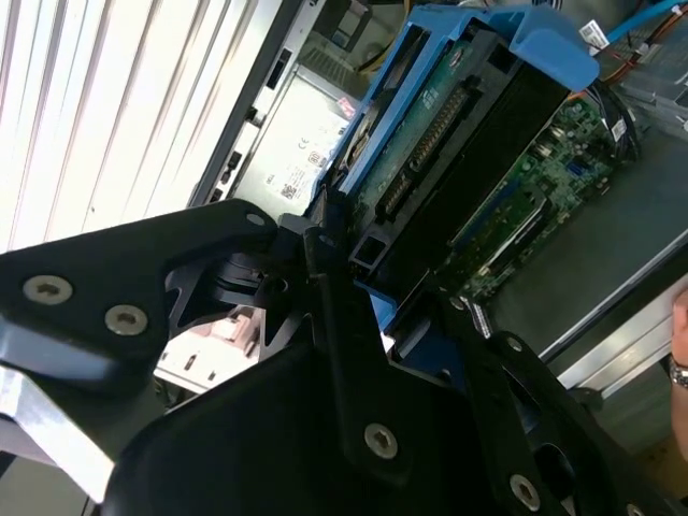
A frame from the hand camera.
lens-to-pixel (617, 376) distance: 25.0 inches
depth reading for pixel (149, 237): 3.5 inches
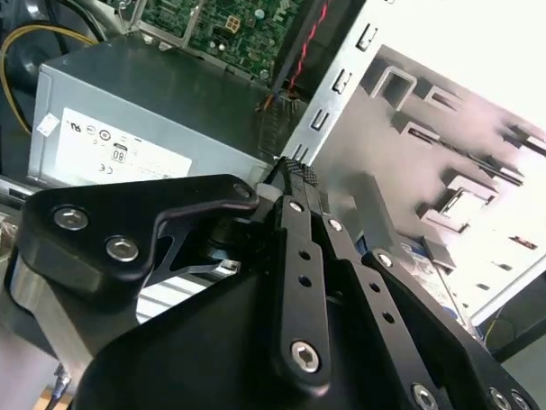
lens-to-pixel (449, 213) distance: 15.5 inches
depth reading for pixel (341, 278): 4.2 inches
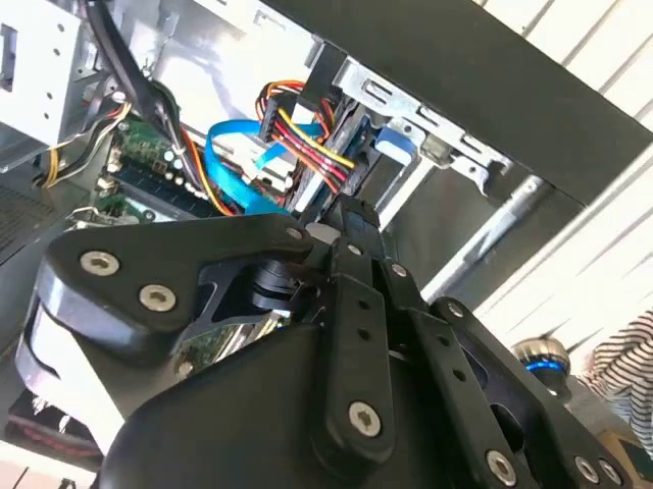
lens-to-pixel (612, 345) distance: 26.8 inches
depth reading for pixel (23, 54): 6.5 inches
